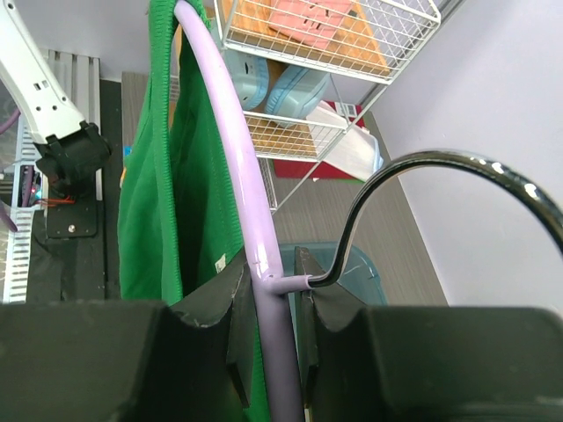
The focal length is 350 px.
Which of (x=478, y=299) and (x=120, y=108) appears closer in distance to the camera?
(x=120, y=108)

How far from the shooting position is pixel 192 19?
0.521ft

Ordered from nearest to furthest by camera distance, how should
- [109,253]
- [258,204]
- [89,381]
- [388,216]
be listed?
[89,381]
[258,204]
[109,253]
[388,216]

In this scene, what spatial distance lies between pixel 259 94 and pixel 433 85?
0.610m

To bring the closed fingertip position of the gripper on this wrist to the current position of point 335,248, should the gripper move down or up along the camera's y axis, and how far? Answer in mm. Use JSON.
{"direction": "down", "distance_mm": 53}

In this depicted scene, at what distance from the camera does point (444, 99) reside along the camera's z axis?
818mm

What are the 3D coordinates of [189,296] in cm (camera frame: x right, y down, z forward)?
(-2.4, 2.2, 8.7)

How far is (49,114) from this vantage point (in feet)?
1.452

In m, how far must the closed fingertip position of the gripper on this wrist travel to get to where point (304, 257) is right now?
0.029

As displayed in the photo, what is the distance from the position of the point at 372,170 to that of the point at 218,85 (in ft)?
2.637

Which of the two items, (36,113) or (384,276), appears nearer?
(36,113)

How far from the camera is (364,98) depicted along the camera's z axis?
99.8cm

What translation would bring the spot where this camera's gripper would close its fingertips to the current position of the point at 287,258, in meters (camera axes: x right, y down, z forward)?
(0.011, 0.069, 0.485)

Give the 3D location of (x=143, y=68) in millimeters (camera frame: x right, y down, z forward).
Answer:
(-304, -312, 748)

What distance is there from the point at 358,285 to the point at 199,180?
551 mm

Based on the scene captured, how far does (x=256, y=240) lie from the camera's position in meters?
0.112

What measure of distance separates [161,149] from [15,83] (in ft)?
1.240

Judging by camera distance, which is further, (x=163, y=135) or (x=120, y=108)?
(x=120, y=108)

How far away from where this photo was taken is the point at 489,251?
2.404ft

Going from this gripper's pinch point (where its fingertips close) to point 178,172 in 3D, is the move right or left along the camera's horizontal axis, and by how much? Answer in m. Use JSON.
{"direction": "left", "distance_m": 0.060}

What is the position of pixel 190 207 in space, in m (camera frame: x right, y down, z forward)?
(-0.053, -0.002, 0.196)

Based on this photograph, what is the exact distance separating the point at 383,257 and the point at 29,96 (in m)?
0.710

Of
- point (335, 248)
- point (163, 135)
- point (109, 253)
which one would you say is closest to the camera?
point (163, 135)

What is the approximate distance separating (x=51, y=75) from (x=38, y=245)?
25.3 centimetres

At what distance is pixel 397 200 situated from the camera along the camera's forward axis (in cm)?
90.8

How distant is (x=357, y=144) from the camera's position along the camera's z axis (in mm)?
901

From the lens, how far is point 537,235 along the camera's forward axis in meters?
0.652
